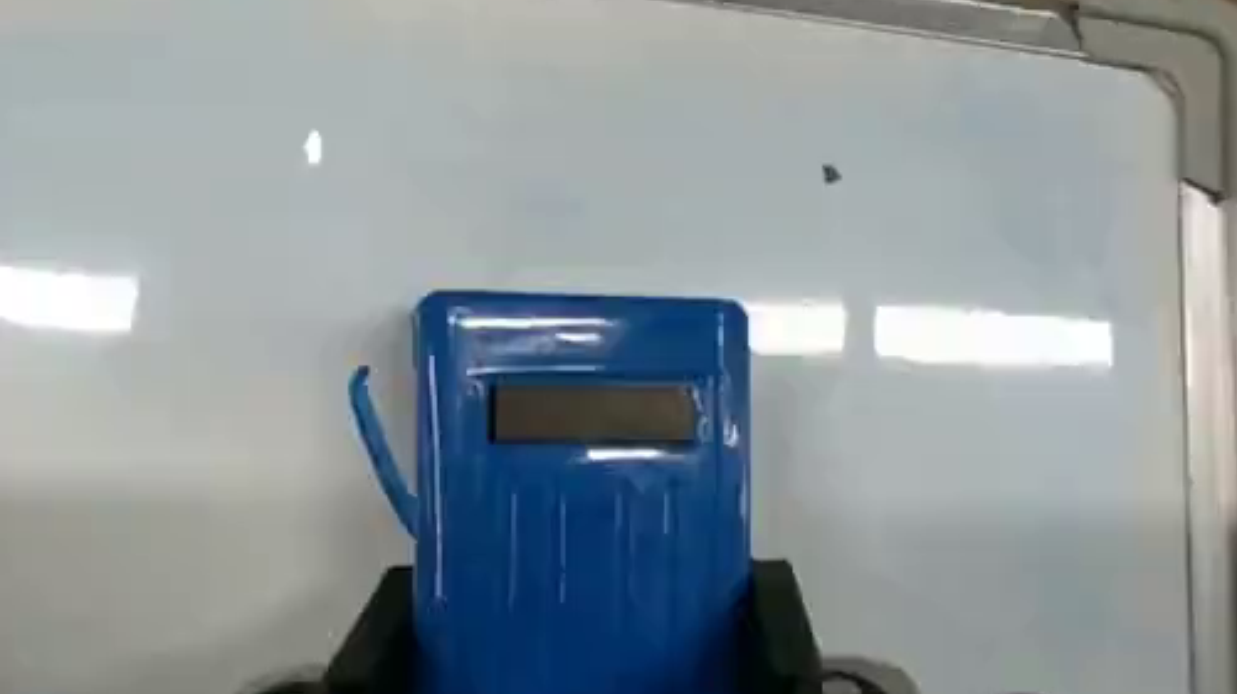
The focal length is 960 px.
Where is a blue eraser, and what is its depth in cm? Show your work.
Position in the image: (583, 502)
Opposite edges: (416, 570), (749, 570)
Span in the image = 749 - 416 = 333 px
True span ≈ 4.7 cm
Distance from the camera = focal length × true span / span in the image = 960 × 4.7 / 333 = 13.5 cm
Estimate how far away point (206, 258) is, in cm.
16.9
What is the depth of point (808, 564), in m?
0.175
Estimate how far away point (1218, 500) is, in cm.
18.6
